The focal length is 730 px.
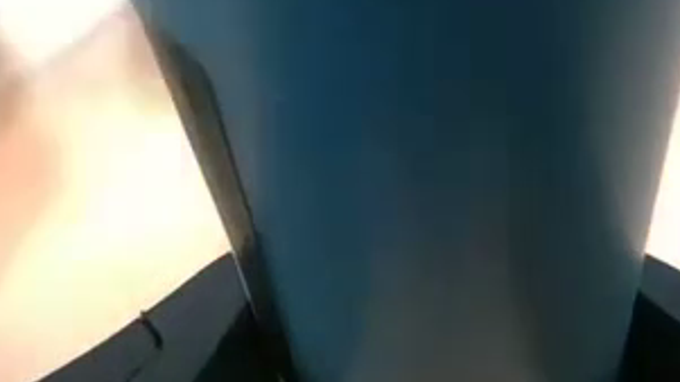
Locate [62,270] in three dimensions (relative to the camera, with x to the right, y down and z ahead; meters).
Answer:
(-0.073, 0.020, 0.197)

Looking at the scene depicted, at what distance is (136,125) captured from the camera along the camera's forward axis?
0.773ft

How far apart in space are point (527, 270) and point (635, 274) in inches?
0.82

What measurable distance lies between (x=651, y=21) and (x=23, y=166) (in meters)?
0.206

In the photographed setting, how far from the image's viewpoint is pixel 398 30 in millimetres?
45

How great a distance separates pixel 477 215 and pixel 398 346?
0.059 feet

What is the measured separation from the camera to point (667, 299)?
0.081 meters

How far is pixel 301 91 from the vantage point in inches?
1.97

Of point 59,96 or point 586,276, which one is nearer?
point 586,276

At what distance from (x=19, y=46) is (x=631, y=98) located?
0.249 meters

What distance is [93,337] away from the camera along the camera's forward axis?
18.5 centimetres

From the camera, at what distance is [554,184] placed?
2.21 inches

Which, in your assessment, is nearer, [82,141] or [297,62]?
[297,62]

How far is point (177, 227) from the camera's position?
209mm

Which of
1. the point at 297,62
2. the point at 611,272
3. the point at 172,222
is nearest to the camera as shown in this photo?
the point at 297,62

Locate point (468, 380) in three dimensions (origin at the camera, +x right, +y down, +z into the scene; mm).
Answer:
(12, 18, 71)

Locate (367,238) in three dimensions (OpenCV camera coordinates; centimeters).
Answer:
(0.2, 0.4, 5.9)

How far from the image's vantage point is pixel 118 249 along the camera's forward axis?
0.202 metres

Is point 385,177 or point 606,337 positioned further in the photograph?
point 606,337

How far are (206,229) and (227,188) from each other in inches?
5.83

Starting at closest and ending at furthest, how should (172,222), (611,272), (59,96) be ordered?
(611,272) < (172,222) < (59,96)

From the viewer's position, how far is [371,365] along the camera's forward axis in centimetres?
7.1
